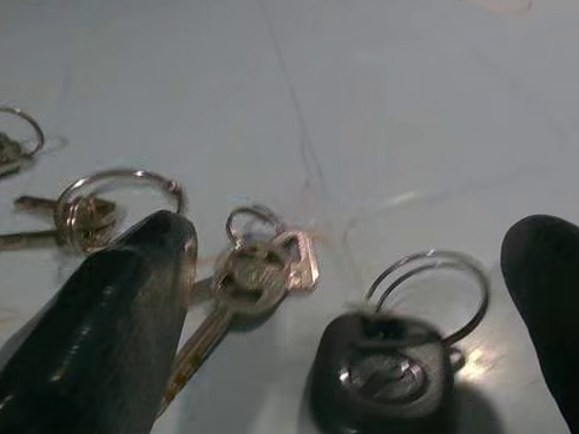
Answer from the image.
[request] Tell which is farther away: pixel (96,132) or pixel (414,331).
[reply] pixel (96,132)
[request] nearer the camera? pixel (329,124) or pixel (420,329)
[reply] pixel (420,329)
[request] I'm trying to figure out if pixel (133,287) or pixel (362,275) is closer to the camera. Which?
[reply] pixel (133,287)
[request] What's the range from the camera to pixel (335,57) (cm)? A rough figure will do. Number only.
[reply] 25
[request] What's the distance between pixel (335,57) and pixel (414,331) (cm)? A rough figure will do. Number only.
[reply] 18
